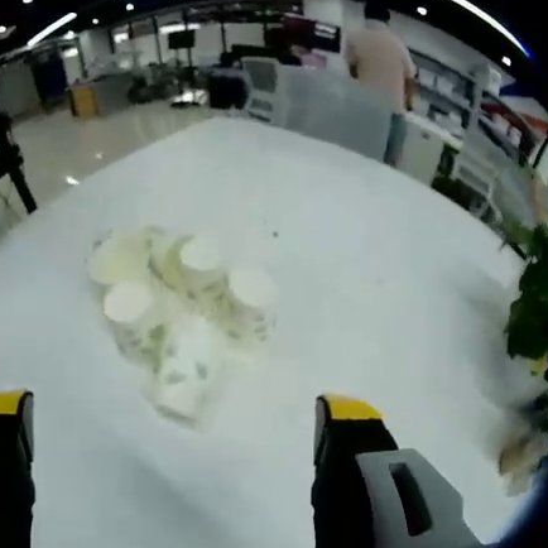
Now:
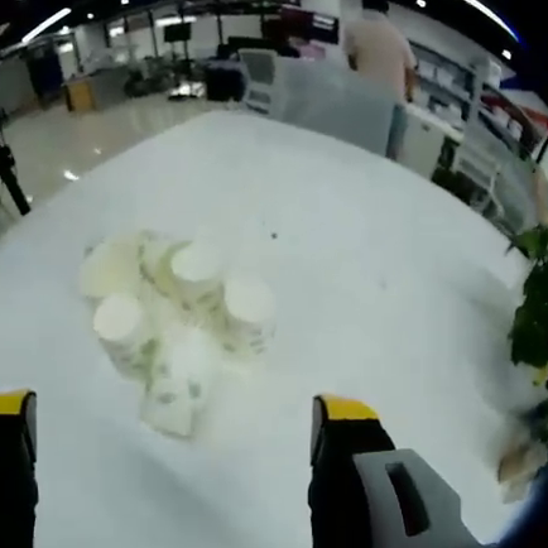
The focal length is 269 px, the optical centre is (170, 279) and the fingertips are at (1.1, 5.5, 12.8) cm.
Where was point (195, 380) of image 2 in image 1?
[202, 362]
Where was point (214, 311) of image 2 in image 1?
[219, 300]
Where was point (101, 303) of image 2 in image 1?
[110, 290]
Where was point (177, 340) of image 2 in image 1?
[183, 327]
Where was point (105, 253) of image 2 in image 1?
[113, 246]
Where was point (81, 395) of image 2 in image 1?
[86, 382]
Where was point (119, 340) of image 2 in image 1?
[128, 323]
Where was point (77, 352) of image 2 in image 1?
[83, 341]
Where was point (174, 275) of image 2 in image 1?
[182, 265]
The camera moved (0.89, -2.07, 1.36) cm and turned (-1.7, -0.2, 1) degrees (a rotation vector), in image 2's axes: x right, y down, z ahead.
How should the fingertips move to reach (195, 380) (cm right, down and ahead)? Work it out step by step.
Match in image 1: (202, 362)
Lens distortion: too large to triangulate
Depth: about 22.9 cm
Right of the camera: about 2.2 cm
Down from the camera: about 9.1 cm
From the fingertips = (right, down, depth) - fingertips = (2.2, 9.1, 22.9) - (1.1, 5.5, 12.8) = (1.1, 3.6, 10.1) cm
Is that point where the fingertips would close? no
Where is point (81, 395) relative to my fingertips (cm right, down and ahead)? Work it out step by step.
Match in image 1: (86, 382)
Lens distortion: too large to triangulate
Depth: about 28.7 cm
Right of the camera: about -10.7 cm
Down from the camera: about 13.9 cm
From the fingertips = (right, down, depth) - fingertips = (-10.7, 13.9, 28.7) - (1.1, 5.5, 12.8) = (-11.8, 8.4, 15.9) cm
Is that point where the fingertips would close? no
